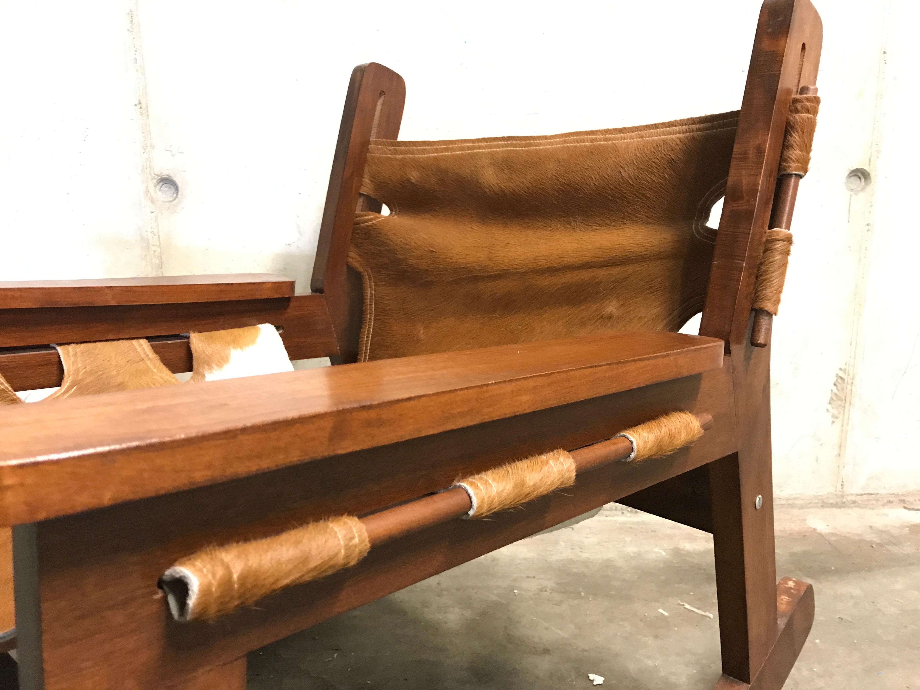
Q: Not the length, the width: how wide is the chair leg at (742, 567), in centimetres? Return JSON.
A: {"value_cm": 6.8}
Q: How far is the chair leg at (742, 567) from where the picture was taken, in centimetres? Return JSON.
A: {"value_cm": 102.2}
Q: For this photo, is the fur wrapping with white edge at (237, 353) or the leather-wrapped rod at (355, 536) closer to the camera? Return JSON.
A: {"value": "leather-wrapped rod"}
